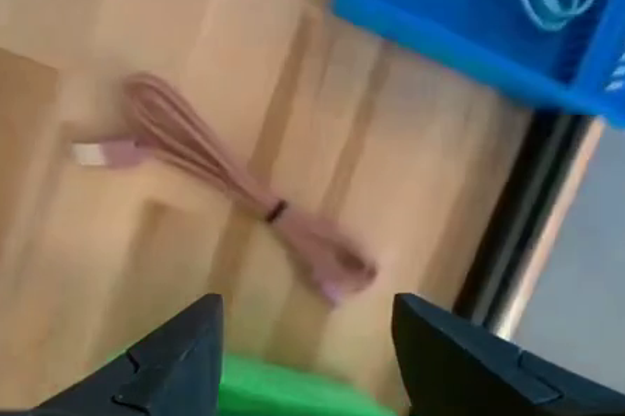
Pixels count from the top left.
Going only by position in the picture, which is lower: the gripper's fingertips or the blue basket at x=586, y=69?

the gripper's fingertips

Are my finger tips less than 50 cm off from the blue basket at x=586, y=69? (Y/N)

Y

